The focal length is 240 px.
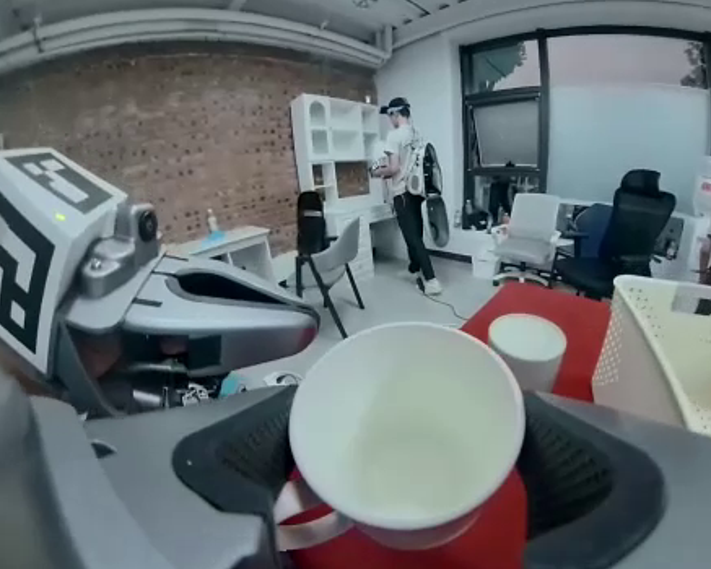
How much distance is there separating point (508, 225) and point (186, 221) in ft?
9.84

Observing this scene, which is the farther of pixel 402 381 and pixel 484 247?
pixel 484 247

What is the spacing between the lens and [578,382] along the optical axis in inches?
8.81

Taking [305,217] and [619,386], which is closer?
[619,386]

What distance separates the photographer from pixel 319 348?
1684mm

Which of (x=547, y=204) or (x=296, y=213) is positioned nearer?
(x=547, y=204)

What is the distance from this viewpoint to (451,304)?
6.222 ft

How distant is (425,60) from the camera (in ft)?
6.87

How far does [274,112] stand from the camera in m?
2.17

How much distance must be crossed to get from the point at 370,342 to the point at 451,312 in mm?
1853

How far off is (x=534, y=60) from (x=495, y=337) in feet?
10.09

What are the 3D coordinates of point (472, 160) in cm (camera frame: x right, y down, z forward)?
(133.4, -148.6, 247.1)

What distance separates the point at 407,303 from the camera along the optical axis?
6.714 ft

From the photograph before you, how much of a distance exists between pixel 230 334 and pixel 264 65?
2957 millimetres

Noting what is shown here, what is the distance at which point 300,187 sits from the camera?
2.58 m

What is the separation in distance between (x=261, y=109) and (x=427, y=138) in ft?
5.93

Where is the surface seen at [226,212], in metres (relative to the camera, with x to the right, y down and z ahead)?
(-1.220, -0.653, 2.212)

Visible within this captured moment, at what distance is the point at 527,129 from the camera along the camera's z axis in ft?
6.09

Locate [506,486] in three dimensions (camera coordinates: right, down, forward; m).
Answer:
(0.123, 0.186, 0.158)

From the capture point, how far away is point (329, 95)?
242.6cm

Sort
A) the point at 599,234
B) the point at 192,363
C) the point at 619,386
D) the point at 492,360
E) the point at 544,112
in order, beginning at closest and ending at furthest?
the point at 492,360, the point at 192,363, the point at 619,386, the point at 599,234, the point at 544,112

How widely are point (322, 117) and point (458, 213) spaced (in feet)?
6.07

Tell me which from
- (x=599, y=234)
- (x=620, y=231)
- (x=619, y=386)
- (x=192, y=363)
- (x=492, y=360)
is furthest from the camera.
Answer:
(x=599, y=234)
